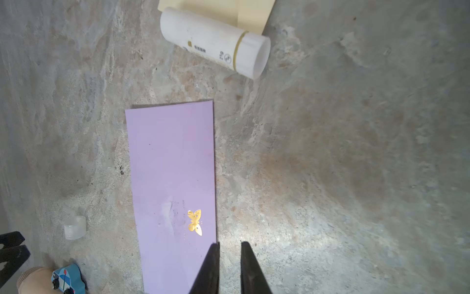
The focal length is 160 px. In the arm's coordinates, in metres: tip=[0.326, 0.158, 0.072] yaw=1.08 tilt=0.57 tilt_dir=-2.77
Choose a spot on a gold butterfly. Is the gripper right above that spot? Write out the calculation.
Gold butterfly: pixel (194, 216)
Where the gripper would land: (254, 211)
Offset right in the picture ≈ -0.062 m
Offset up in the picture ≈ -0.015 m
Picture right, in the arm's axes = (cos(yaw), sin(yaw)) = (cos(1.08), sin(1.08)) = (0.471, 0.882)
Picture up, in the arm's axes = (-sin(yaw), cos(yaw)) = (-0.882, 0.471)
Move = offset right × picture right + offset up × picture up = -0.062 × (0.471, 0.882) + (-0.015) × (-0.882, 0.471) = (-0.016, -0.062) m
Target = tip + move = (0.326, 0.158) + (-0.016, -0.062) = (0.310, 0.096) m
Distance to move = √((-0.016)² + (-0.062)²) = 0.064 m
Lined up (within 0.02 m)? 0.064 ≥ 0.02, so no
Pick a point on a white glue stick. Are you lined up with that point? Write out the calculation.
White glue stick: pixel (239, 49)
Where the gripper would land: (254, 211)
Offset right in the picture ≈ -0.005 m
Offset up in the picture ≈ 0.117 m
Picture right, in the arm's axes = (cos(yaw), sin(yaw)) = (cos(1.08), sin(1.08)) = (0.471, 0.882)
Picture up, in the arm's axes = (-sin(yaw), cos(yaw)) = (-0.882, 0.471)
Move = offset right × picture right + offset up × picture up = -0.005 × (0.471, 0.882) + 0.117 × (-0.882, 0.471) = (-0.106, 0.051) m
Target = tip + move = (0.326, 0.158) + (-0.106, 0.051) = (0.220, 0.209) m
Distance to move = √((-0.106)² + 0.051²) = 0.118 m
Lined up (within 0.02 m)? 0.118 ≥ 0.02, so no
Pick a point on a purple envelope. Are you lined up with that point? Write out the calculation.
Purple envelope: pixel (170, 132)
Where the gripper would land: (254, 211)
Offset right in the picture ≈ -0.089 m
Offset up in the picture ≈ 0.067 m
Picture right, in the arm's axes = (cos(yaw), sin(yaw)) = (cos(1.08), sin(1.08)) = (0.471, 0.882)
Picture up, in the arm's axes = (-sin(yaw), cos(yaw)) = (-0.882, 0.471)
Move = offset right × picture right + offset up × picture up = -0.089 × (0.471, 0.882) + 0.067 × (-0.882, 0.471) = (-0.101, -0.047) m
Target = tip + move = (0.326, 0.158) + (-0.101, -0.047) = (0.225, 0.111) m
Distance to move = √((-0.101)² + (-0.047)²) = 0.111 m
Lined up (within 0.02 m)? 0.111 ≥ 0.02, so no
